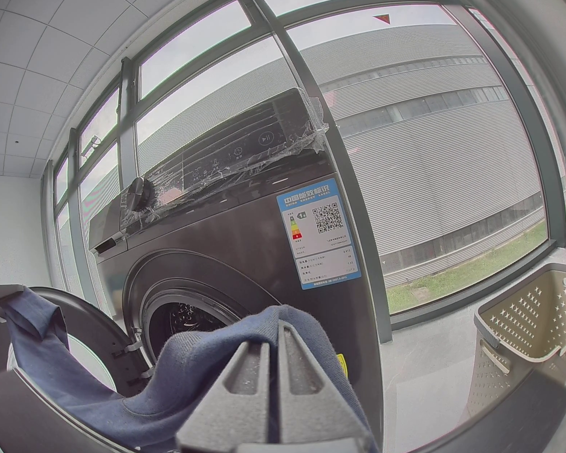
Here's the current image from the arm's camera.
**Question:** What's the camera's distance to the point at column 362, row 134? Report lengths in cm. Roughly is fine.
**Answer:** 87 centimetres.

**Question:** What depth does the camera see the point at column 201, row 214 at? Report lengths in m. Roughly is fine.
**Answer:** 0.24 metres.

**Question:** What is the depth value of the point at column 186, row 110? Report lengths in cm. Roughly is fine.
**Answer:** 113 centimetres.

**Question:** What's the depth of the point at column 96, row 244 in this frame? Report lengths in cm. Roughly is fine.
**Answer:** 32 centimetres.

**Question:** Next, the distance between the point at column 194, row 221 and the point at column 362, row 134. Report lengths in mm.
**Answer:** 938 millimetres.

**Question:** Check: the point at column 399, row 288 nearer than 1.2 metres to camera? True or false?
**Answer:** True.

